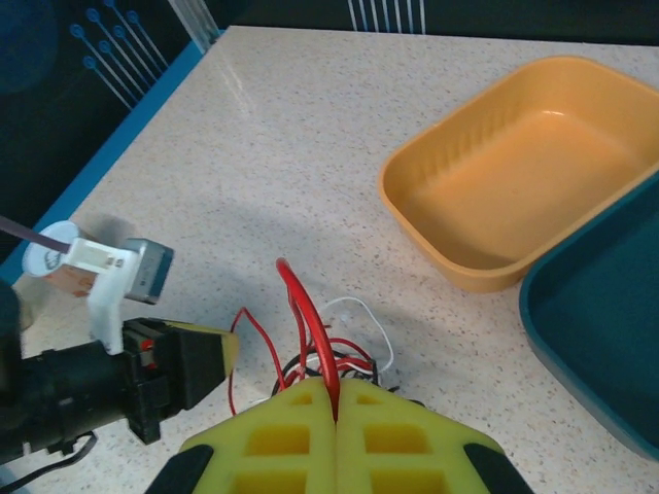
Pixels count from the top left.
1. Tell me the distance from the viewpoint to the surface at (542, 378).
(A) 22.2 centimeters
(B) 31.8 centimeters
(B) 31.8 centimeters
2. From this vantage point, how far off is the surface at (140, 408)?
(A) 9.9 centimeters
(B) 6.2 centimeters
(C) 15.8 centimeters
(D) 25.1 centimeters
(D) 25.1 centimeters
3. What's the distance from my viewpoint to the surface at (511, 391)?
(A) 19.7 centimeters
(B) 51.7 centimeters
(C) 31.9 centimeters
(C) 31.9 centimeters
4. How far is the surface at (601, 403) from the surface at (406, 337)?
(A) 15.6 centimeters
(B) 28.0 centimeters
(A) 15.6 centimeters
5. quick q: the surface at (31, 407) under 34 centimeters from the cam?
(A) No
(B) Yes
(B) Yes
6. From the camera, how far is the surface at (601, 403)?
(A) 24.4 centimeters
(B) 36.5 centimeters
(A) 24.4 centimeters
